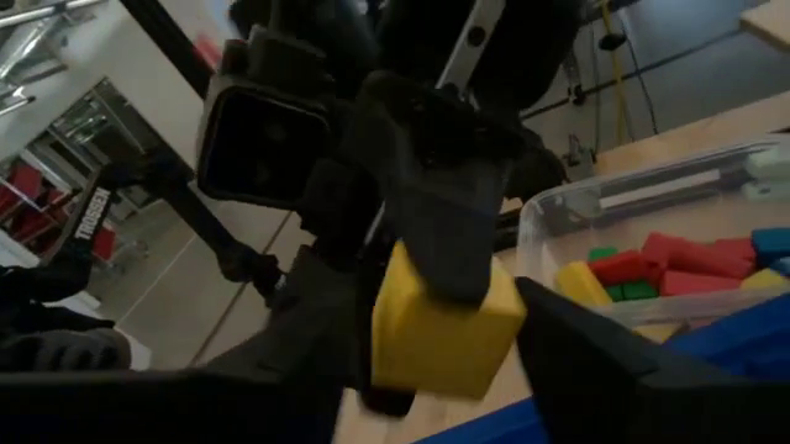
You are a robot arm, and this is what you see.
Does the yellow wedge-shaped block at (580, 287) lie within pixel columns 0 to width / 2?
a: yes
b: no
b
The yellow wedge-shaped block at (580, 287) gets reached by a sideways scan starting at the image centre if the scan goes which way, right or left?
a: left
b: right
b
